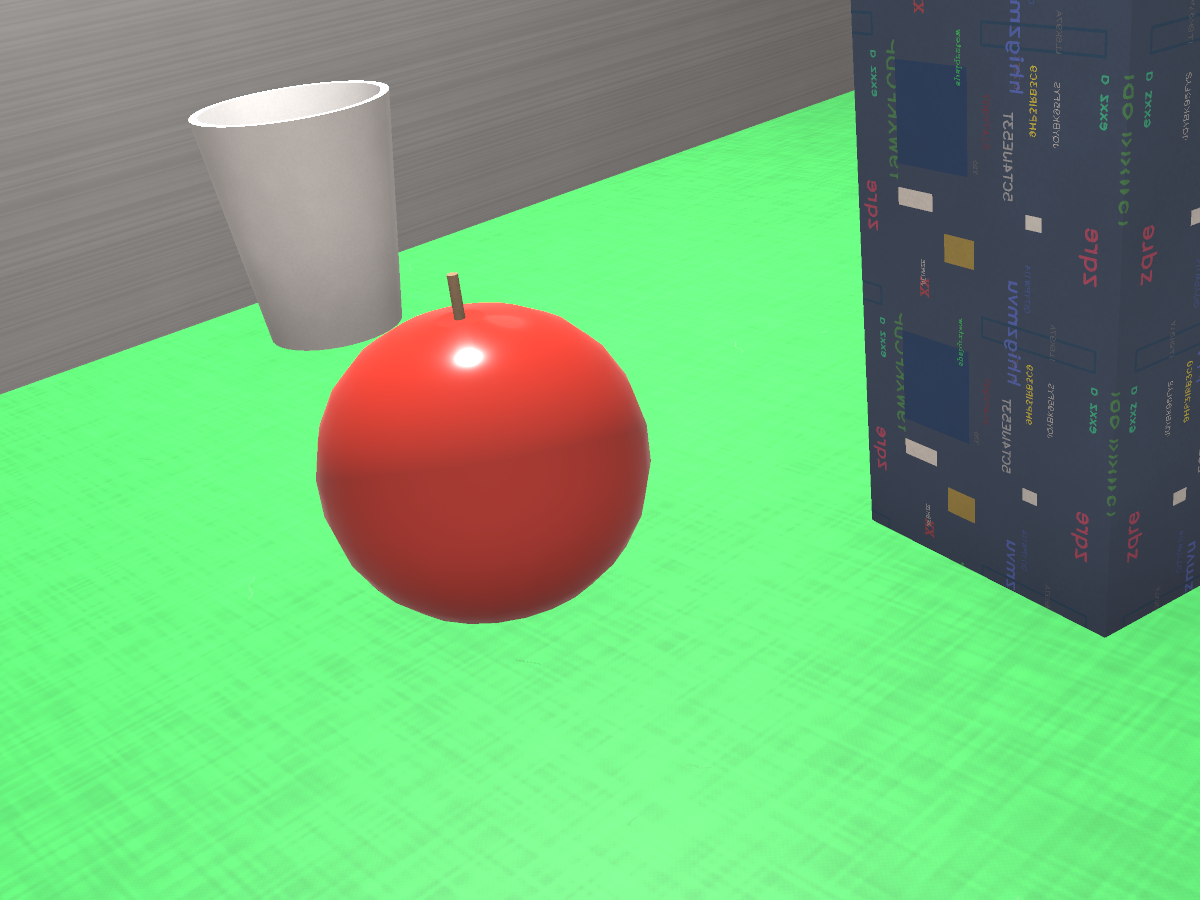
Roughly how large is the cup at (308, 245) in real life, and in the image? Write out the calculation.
True size ≈ 10.3 cm
Edge pixels: (286, 87), (323, 349)
Size in pixels = √((323 - 286)² + (349 - 87)²) = 265 px
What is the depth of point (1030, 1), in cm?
24.9
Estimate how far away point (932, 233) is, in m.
0.290
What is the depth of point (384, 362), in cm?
29.5
